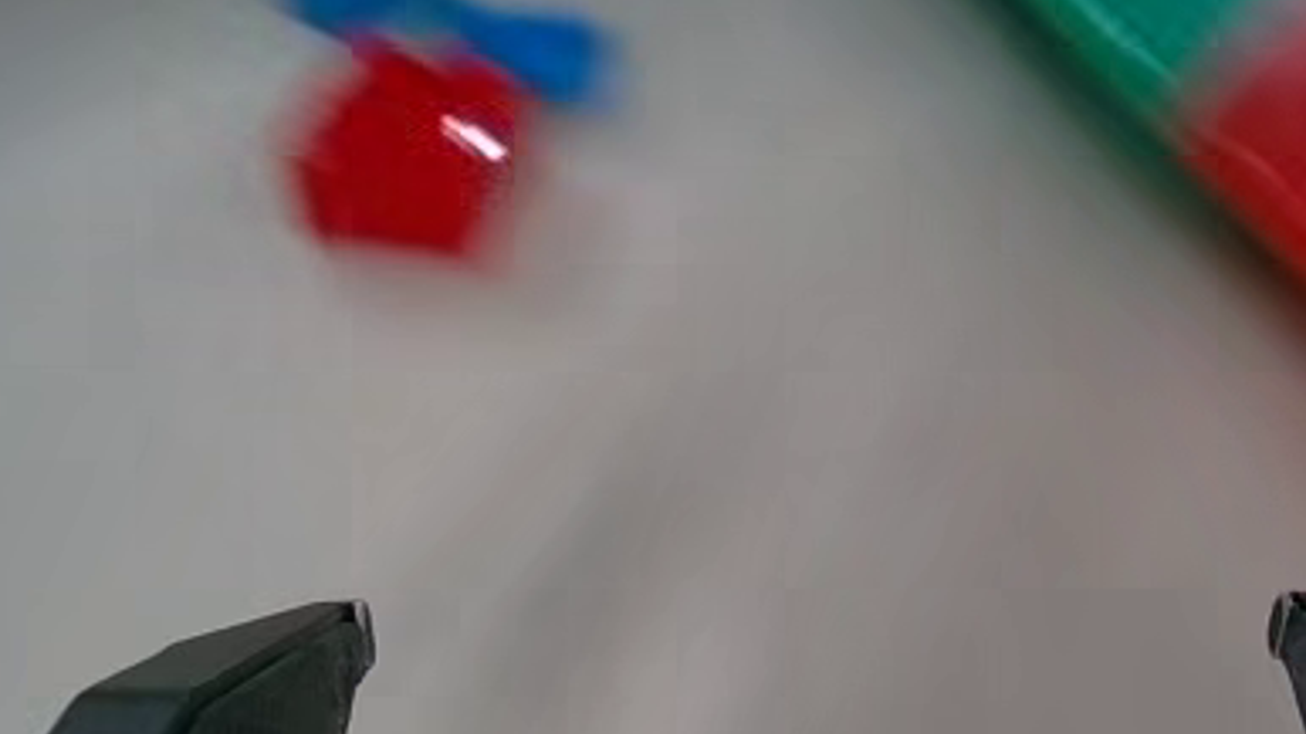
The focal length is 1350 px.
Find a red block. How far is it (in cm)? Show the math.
Pixel: (414, 147)
Opposite edges: (362, 243), (460, 54)
Apparent size = sqrt((460 - 362)^2 + (243 - 54)^2) = 213 px
Physical size ≈ 3.6 cm
Distance from the camera = focal length * physical size / apparent size = 1350 * 3.6 / 213 = 22.8 cm
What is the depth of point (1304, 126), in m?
0.190
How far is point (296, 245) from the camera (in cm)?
22.3
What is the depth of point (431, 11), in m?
0.261
